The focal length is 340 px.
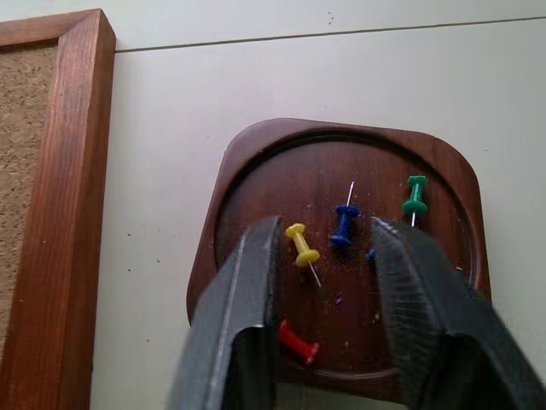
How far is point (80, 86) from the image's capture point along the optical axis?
5.67 inches

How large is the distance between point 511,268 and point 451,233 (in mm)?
27

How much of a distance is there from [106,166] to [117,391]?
87mm

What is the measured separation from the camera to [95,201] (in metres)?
0.13

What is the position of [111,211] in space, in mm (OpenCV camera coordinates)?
(-63, 3, 133)

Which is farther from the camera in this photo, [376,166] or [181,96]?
[181,96]

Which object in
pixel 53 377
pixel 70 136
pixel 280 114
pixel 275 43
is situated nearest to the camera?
pixel 53 377

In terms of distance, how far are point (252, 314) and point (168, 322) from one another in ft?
0.20

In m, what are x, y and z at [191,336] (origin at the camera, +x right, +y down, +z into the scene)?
(-0.015, 0.025, 0.064)

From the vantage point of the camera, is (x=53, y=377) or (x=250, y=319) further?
(x=53, y=377)

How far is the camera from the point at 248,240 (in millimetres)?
102

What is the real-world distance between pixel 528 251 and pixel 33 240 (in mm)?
180

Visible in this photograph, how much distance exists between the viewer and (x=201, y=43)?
177mm

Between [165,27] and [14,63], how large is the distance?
0.243 feet

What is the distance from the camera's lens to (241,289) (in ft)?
0.23

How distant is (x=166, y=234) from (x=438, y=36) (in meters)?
0.17

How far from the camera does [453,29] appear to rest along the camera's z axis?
0.18 m

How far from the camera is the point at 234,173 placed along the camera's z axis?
0.420 feet

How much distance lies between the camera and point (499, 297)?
11.8 cm

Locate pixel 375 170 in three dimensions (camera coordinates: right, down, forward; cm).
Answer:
(4.3, -1.4, 13.4)

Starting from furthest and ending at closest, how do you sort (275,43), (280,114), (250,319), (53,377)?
(275,43), (280,114), (53,377), (250,319)

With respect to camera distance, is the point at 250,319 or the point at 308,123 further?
the point at 308,123

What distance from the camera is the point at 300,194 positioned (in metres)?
0.13
